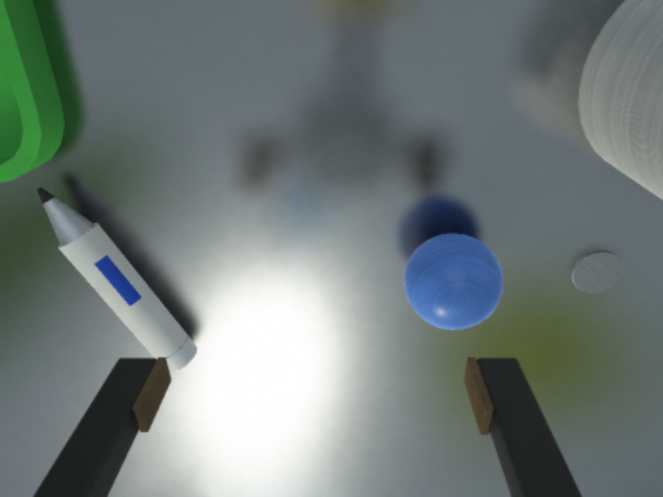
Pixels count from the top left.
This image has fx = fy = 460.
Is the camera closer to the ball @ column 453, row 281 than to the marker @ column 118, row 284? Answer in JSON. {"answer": true}
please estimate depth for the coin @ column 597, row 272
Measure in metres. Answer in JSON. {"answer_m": 0.206}
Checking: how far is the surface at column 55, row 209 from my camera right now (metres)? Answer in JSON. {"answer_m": 0.193}
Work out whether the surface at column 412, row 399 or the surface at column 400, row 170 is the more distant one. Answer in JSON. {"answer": "surface at column 412, row 399"}
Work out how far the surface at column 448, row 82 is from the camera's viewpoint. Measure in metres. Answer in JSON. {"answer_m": 0.173}
